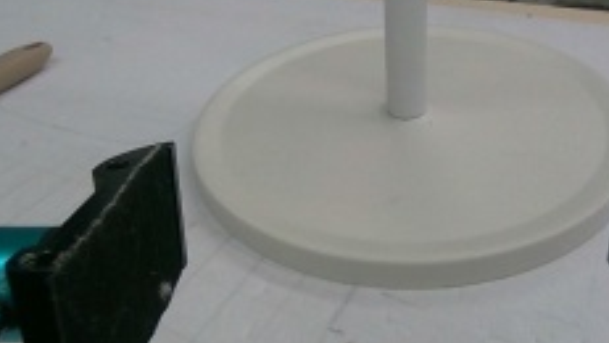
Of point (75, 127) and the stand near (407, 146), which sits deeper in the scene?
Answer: Point (75, 127) is the farther one.
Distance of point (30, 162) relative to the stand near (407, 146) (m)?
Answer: Straight line: 0.189 m.
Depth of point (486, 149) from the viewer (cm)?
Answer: Around 24.0 cm.
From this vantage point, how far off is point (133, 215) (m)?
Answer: It's 0.083 m away.
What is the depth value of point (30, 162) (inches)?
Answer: Maybe 11.6 in.
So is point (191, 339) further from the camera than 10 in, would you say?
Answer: No.
